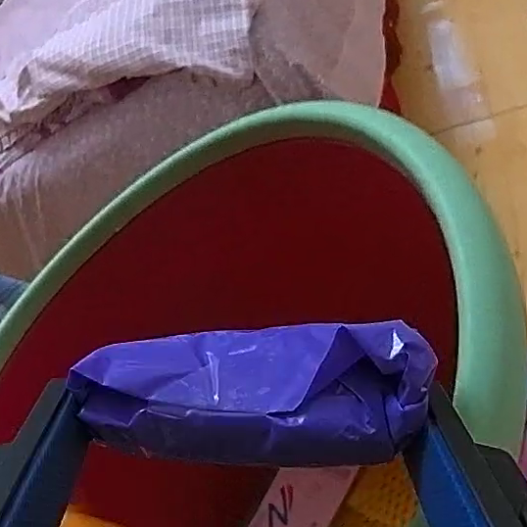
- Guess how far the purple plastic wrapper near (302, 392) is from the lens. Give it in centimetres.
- Approx. 10.5 centimetres.
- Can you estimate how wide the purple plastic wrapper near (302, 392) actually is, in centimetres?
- Approx. 2.5 centimetres.
